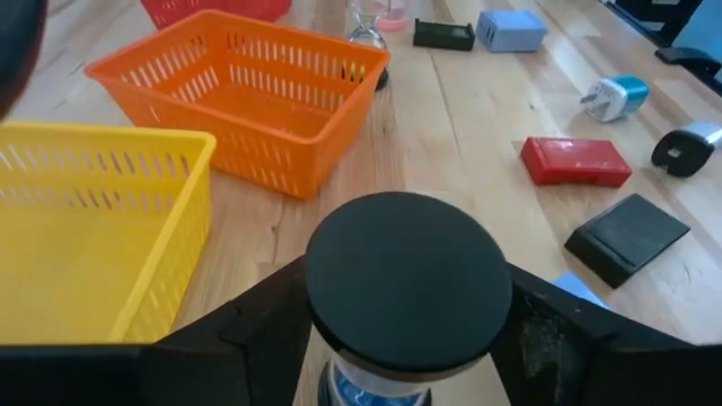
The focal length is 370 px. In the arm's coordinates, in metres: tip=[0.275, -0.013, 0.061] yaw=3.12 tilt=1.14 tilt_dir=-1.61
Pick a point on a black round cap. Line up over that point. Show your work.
Black round cap: at (406, 271)
Spot straight below the gripper: (397, 270)
Gap right in the picture ≈ -0.002 m
Gap up in the picture ≈ -0.020 m
Picture right, in the arm's axes = (cos(yaw), sin(yaw)) = (cos(3.12), sin(3.12)) = (-1.000, 0.022)
Picture up, in the arm's axes = (-sin(yaw), cos(yaw)) = (-0.022, -1.000)
Move = gap right * picture right + gap up * picture up = -0.002 * (-1.000, 0.022) + (-0.020) * (-0.022, -1.000) = (0.002, 0.020) m
Target = tip + move = (0.275, -0.013) + (0.002, 0.020) = (0.277, 0.007) m
Distance to move = sqrt(0.002^2 + 0.020^2) = 0.02010 m
Already lined up (within 0.02 m)? 0.02010 >= 0.02, so no
